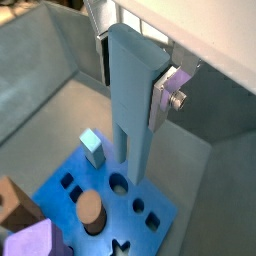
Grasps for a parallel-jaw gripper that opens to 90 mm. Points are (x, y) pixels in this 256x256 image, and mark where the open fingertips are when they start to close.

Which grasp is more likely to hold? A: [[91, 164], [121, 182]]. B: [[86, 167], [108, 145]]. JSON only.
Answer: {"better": "B", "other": "finger_hits_object"}

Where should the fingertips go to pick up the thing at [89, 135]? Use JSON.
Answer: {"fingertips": [[80, 144], [107, 159]]}

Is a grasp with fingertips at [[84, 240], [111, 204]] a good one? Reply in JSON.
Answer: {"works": true}

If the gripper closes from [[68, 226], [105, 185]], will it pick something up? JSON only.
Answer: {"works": true}

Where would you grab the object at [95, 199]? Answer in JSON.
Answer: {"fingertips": [[77, 230], [107, 198]]}

